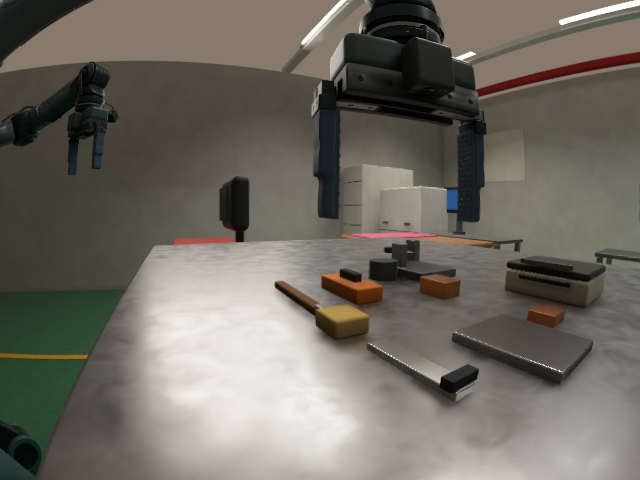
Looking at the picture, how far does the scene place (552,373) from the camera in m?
0.234

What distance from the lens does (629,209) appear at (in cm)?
275.1

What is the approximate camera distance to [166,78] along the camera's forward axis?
11.915 feet

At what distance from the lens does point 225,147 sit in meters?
4.128

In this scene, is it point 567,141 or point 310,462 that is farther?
point 567,141

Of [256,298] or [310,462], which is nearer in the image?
[310,462]

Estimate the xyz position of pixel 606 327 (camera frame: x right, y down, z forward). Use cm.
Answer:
(44.6, 13.6, 33.1)

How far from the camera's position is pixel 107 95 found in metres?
3.289

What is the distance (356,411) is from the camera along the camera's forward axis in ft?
0.767

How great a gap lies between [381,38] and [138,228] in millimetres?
4289

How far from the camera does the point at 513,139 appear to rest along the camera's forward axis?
14.601 ft

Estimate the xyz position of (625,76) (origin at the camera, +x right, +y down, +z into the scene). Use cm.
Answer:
(425.4, -227.6, 243.6)

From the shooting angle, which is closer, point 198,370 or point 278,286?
point 198,370

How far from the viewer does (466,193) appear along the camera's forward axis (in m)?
0.236

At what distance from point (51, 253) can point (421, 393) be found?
4.706m

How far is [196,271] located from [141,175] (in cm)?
361.8

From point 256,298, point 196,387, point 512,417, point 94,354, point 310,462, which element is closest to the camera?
point 310,462

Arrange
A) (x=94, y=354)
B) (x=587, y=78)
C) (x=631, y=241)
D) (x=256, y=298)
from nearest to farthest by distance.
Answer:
(x=94, y=354), (x=256, y=298), (x=631, y=241), (x=587, y=78)

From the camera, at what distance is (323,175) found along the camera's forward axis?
0.663 ft

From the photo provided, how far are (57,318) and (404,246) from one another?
131.03 inches

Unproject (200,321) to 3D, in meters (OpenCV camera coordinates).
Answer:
(-0.180, 0.123, 0.438)

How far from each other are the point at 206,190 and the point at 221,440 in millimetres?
4238

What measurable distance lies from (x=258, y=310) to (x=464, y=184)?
0.383 meters
